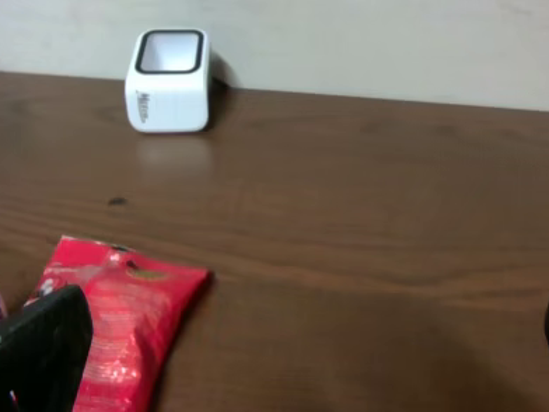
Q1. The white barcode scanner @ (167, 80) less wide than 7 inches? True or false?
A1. true

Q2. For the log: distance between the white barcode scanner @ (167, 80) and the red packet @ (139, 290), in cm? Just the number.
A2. 26.9

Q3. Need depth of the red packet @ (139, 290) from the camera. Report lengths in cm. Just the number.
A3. 26.8

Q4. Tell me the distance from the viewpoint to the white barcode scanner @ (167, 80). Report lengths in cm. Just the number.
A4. 47.8

